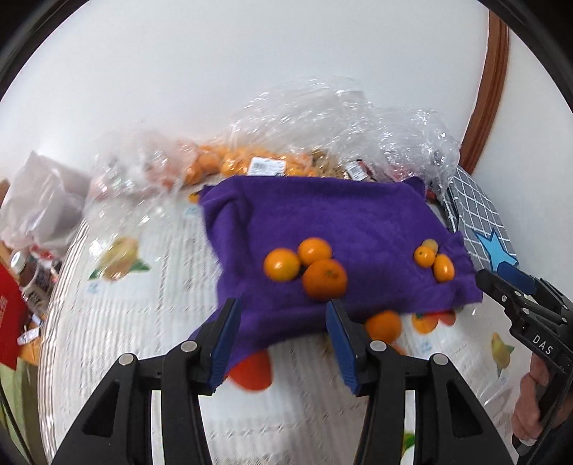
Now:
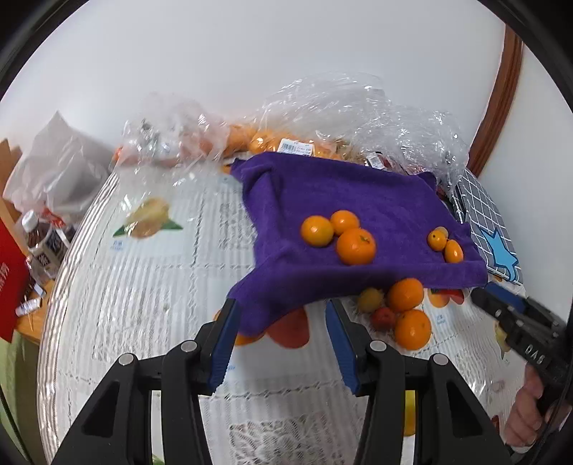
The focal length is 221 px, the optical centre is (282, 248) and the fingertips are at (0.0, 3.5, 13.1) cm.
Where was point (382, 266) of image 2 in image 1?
[359, 295]
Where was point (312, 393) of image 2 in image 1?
[276, 435]
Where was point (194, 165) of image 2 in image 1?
[161, 197]
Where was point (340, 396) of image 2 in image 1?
[304, 437]
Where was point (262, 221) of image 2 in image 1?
[223, 259]
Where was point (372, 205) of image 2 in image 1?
[352, 222]
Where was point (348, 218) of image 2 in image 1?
[318, 246]
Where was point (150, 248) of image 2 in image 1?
[122, 290]
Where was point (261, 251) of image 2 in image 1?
[222, 292]
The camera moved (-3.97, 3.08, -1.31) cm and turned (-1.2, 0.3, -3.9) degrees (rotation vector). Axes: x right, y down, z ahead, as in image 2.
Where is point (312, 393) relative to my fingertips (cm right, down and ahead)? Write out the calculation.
Match in image 1: (276, 435)
Lens distortion: too large to triangulate
Depth ≈ 14.5 cm
Right of the camera ≈ 2.3 cm
Down from the camera ≈ 11.5 cm
Offset = (right, down, depth) − fingertips = (2.3, 11.5, 14.5) − (0.0, 3.5, 13.1) = (2.3, 8.0, 1.4) cm
Between the fingers? no
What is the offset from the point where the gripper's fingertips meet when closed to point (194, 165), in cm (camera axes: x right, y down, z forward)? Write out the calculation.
Match in image 1: (161, 197)
Lens distortion: too large to triangulate
Depth ≈ 27.6 cm
Right of the camera ≈ -12.4 cm
Down from the camera ≈ -11.7 cm
Offset = (right, down, depth) − fingertips = (-12.4, -11.7, 27.6) − (0.0, 3.5, 13.1) = (-12.4, -15.2, 14.5) cm
Between the fingers? no
